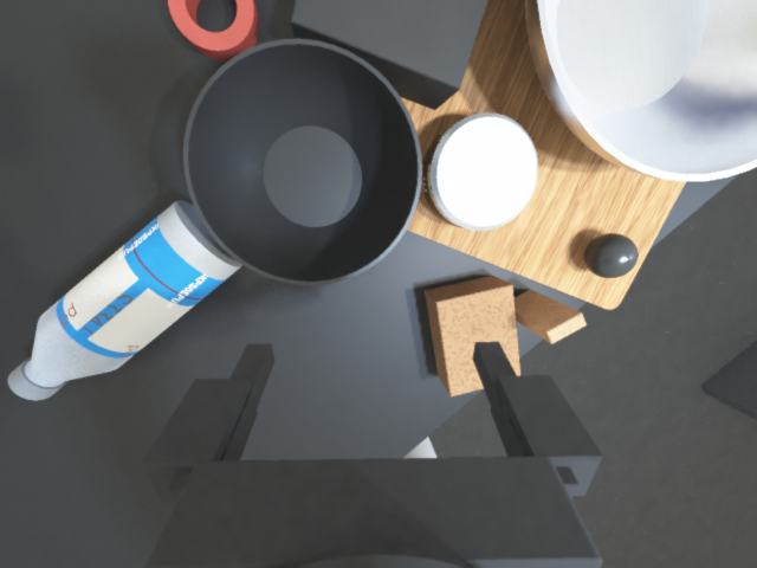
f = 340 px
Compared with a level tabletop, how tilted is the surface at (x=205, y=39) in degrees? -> 1°
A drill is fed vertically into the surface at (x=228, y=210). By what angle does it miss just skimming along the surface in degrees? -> 22°
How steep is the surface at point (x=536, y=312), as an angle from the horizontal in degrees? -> 90°
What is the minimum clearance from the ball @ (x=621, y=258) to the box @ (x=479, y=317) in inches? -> 3.1 inches
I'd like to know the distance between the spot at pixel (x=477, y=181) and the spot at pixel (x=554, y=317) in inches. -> 4.8 inches
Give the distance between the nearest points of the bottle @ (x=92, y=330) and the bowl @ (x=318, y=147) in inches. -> 0.5 inches
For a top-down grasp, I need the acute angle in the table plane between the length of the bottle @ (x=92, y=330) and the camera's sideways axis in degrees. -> 38°
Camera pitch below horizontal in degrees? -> 74°
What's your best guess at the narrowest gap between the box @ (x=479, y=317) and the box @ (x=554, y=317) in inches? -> 0.2 inches
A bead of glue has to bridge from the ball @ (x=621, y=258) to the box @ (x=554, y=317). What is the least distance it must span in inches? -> 1.9 inches
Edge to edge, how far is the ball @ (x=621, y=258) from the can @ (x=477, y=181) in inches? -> 3.2 inches
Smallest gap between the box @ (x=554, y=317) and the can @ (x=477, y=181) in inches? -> 3.1 inches
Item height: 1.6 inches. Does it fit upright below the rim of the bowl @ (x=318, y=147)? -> yes
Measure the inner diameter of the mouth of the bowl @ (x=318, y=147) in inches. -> 5.3 inches
